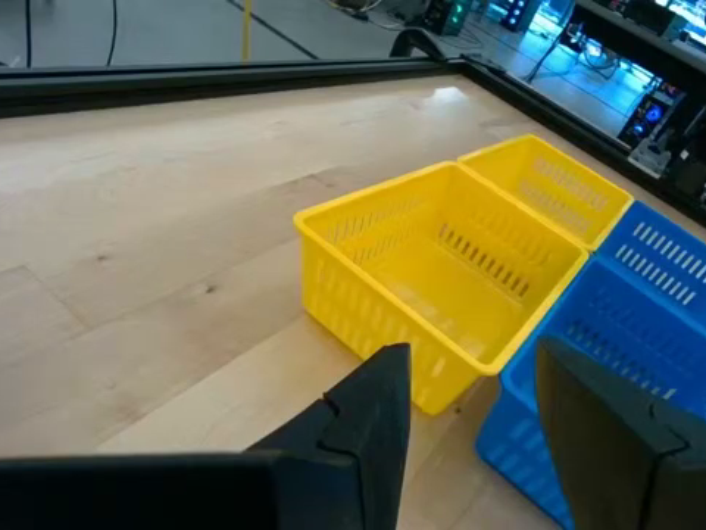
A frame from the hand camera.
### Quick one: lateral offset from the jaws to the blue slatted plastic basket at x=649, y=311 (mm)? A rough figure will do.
right 126mm

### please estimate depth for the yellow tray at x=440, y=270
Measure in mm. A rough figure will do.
around 321mm

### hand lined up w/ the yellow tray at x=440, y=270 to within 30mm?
nope

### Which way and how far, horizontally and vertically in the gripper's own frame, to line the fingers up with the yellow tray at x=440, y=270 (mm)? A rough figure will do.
left 1mm / down 55mm

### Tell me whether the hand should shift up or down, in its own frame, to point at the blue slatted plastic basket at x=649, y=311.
down

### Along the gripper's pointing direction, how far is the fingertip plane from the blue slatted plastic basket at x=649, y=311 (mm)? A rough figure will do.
around 168mm

